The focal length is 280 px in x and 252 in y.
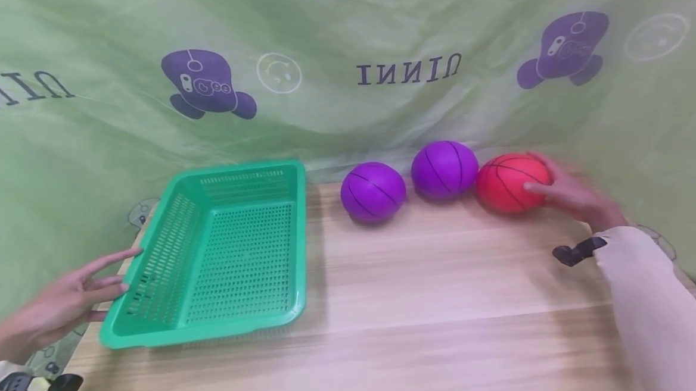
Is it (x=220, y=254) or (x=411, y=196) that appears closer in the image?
(x=220, y=254)

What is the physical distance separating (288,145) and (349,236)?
246 mm

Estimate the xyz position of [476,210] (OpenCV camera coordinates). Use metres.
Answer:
(0.273, 0.034, 0.578)

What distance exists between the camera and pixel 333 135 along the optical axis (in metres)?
0.57

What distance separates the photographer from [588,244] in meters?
0.38

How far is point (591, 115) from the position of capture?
53.0cm

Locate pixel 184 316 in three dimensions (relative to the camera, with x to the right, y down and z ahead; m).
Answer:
(-0.271, 0.223, 0.473)

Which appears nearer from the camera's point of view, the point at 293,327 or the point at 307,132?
the point at 293,327

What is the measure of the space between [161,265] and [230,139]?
0.28 m

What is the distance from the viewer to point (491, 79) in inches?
20.20

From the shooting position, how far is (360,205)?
1.674 feet

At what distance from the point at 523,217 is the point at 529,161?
0.13 metres

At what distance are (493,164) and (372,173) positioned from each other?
0.762 ft

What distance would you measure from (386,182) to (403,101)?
0.554 feet

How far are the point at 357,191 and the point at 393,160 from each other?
0.636 ft

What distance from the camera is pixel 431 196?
0.58 m

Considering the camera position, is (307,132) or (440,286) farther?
(307,132)

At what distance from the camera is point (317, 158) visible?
0.63 meters

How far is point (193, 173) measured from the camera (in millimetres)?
577

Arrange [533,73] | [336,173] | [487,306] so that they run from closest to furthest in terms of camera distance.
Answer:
[487,306] → [533,73] → [336,173]

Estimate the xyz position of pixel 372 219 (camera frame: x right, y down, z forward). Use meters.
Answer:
(0.046, 0.050, 0.525)

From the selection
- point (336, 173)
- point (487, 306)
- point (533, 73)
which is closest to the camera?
point (487, 306)

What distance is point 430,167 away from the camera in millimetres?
526
